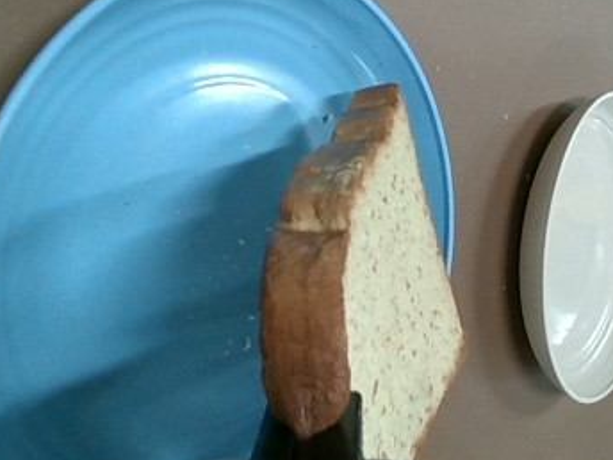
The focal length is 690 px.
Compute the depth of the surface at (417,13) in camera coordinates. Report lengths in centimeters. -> 31.5 cm.
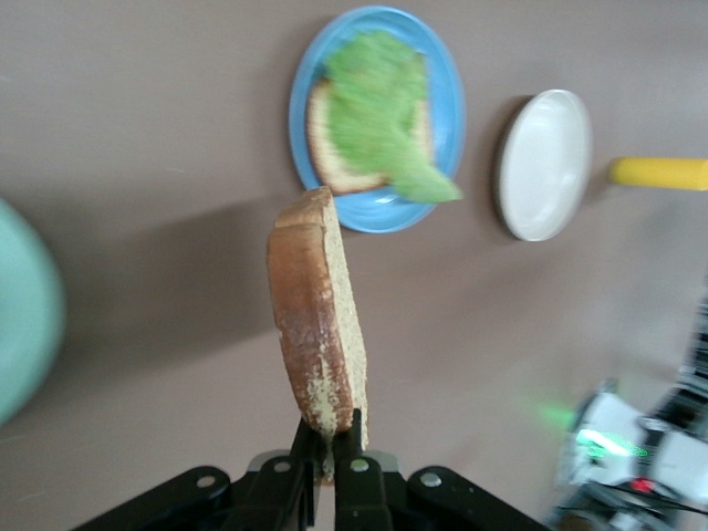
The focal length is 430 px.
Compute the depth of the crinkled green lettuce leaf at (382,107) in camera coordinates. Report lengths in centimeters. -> 38.6 cm.
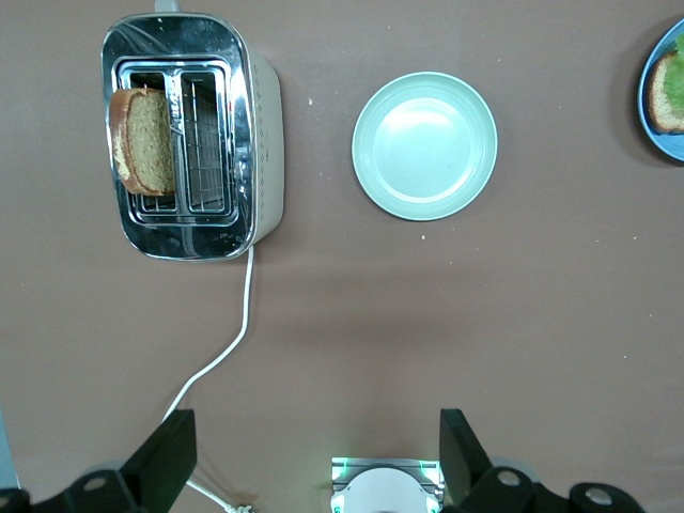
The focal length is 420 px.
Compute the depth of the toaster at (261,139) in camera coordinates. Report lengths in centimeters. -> 45.5 cm.
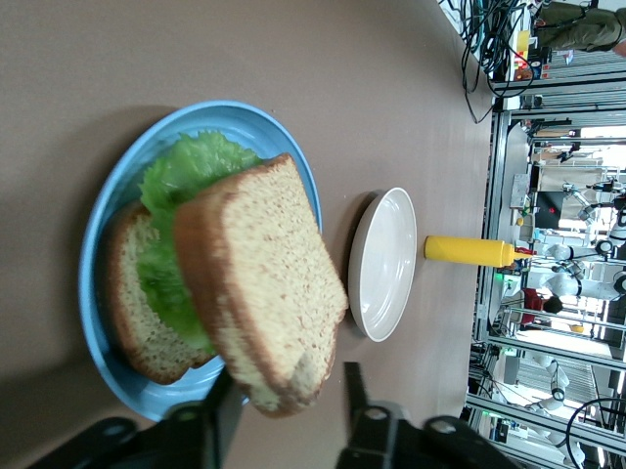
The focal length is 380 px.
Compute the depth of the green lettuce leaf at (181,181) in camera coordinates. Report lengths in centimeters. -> 19.1 cm.
